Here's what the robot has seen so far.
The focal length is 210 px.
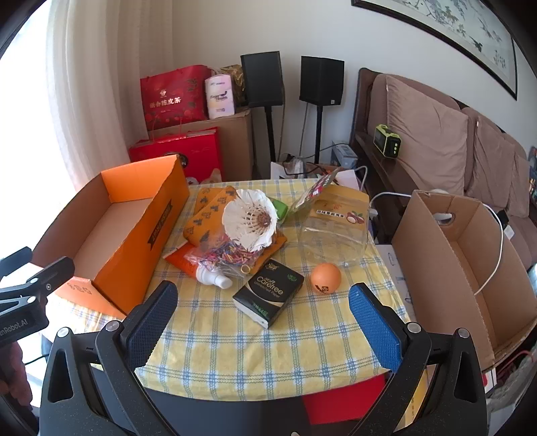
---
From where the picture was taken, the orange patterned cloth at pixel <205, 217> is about 296mm away.
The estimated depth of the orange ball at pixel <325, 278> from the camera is 225mm.
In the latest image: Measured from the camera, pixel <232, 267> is 231mm away.
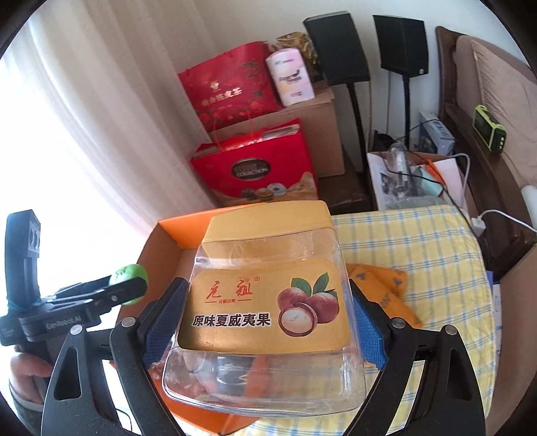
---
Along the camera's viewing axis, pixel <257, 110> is 493mm out.
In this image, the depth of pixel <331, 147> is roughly 564mm.
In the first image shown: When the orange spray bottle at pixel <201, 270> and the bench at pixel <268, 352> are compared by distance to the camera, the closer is the bench.
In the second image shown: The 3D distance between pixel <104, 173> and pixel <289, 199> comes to 504mm.
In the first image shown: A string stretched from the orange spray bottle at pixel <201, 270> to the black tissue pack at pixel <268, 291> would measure 87mm.
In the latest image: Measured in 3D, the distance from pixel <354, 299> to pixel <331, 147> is 566mm.
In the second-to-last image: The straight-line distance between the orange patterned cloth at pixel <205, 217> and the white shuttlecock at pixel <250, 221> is 89mm.
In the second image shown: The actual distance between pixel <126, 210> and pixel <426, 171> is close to 769mm.
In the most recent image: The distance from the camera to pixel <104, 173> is 288mm.
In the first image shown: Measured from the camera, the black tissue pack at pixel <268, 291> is 221mm away.
